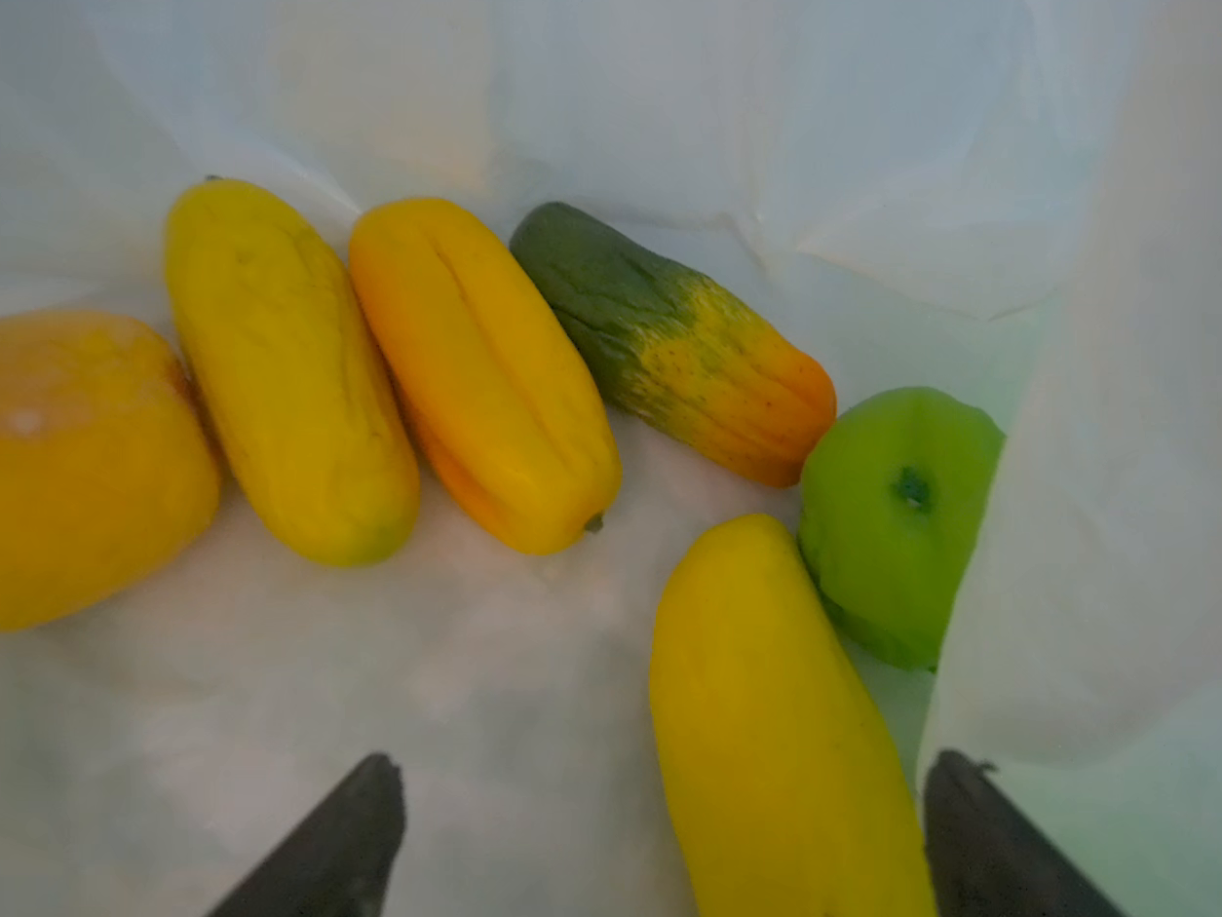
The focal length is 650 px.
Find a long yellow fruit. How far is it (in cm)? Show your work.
Pixel: (274, 330)
Endpoints: (216, 179), (363, 563)
Size in the image = sqrt((363 - 216)^2 + (563 - 179)^2) = 411 px
True size: about 10.8 cm
Depth = focal length * true size / size in the image = 650 * 10.8 / 411 = 17.1 cm
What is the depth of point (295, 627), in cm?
17.9
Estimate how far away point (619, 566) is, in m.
0.204
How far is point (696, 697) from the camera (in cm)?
15.5
